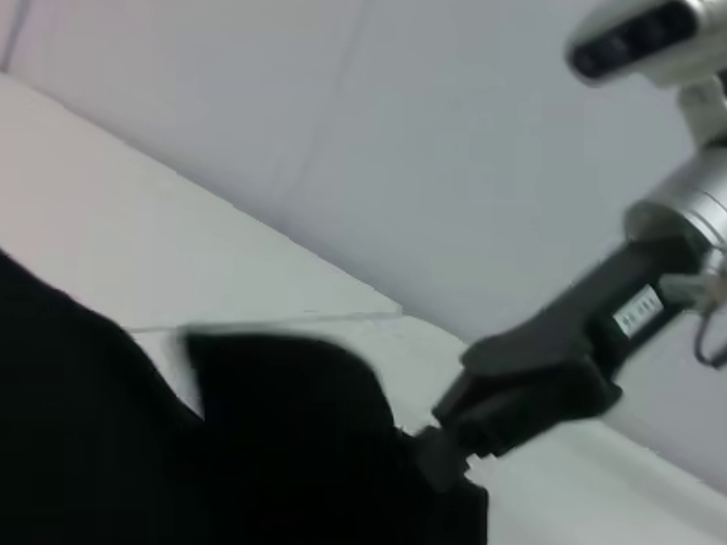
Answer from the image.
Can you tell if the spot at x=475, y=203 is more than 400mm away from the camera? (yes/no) Yes.
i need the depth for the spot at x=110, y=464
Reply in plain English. Roughly 473mm.
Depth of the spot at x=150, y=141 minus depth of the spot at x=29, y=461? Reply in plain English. By about 643mm.
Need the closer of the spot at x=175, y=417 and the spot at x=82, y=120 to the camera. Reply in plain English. The closer one is the spot at x=175, y=417.
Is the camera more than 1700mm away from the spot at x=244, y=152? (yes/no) No.
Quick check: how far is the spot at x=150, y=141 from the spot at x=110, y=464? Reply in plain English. Best guess: 665mm.
